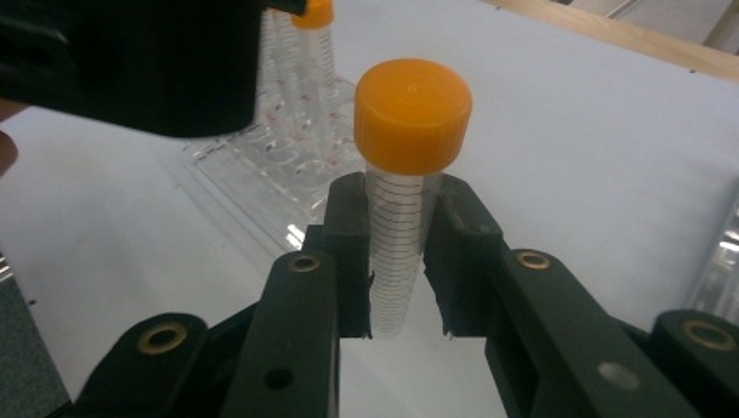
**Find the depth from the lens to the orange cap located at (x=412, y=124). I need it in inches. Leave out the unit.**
2.1

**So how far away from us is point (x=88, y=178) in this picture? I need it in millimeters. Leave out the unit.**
278

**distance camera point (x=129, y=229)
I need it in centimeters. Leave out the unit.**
24.8

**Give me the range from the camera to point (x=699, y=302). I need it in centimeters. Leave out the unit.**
19.8

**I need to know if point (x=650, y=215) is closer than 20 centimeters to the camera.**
No

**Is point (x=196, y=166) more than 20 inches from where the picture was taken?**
No

